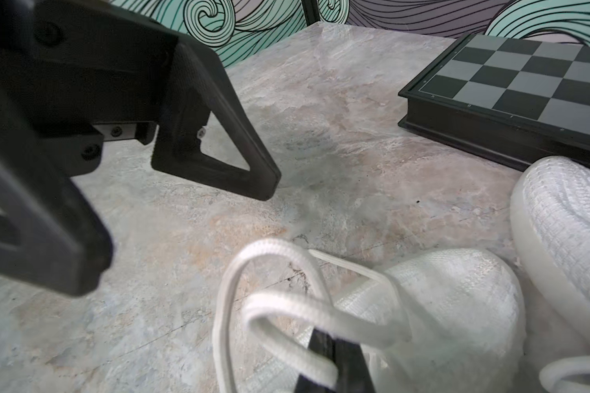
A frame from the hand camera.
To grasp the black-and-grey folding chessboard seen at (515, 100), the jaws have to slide right.
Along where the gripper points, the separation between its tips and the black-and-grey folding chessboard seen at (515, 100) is 18.2 centimetres.
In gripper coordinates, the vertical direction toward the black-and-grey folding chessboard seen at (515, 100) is up.
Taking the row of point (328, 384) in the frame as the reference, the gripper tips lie above it.
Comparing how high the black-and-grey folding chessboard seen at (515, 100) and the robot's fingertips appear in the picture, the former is higher.
